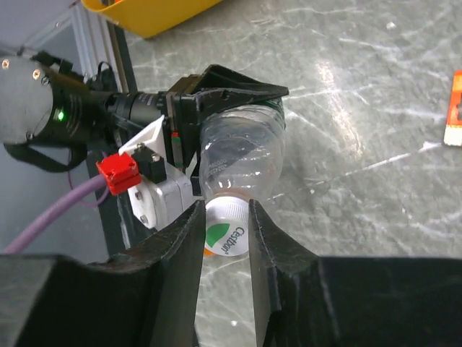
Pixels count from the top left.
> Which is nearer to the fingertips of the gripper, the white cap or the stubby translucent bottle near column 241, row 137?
The white cap is nearer.
